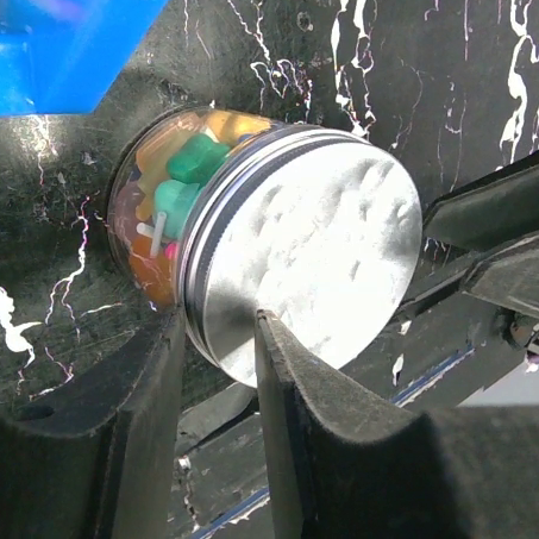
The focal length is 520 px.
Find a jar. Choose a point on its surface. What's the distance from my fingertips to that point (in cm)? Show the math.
Where the fingertips would meet: pixel (216, 319), depth ≈ 14.9 cm
Jar: pixel (264, 208), depth ≈ 13.6 cm
Forward = object depth - fingertip depth = 13.6 - 14.9 = -1.3 cm
Right of the fingertips ≈ 1.3 cm
Down from the fingertips ≈ -3.1 cm
Straight-line distance = √(forward² + right² + down²) = √((-1.3)² + 1.3² + (-3.1)²) = 3.6 cm
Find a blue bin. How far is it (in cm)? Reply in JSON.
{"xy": [25, 57], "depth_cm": 10.1}
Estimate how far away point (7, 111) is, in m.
0.10
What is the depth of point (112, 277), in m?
0.20
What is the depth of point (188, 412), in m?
0.25
